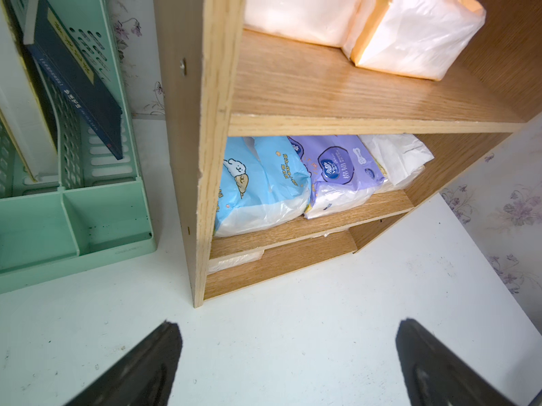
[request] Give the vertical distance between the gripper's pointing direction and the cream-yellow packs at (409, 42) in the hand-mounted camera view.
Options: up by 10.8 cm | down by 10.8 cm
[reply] up by 10.8 cm
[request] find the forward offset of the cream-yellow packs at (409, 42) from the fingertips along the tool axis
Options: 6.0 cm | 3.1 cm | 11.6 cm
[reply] 11.6 cm
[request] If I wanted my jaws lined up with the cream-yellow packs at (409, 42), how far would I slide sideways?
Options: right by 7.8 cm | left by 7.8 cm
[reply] right by 7.8 cm
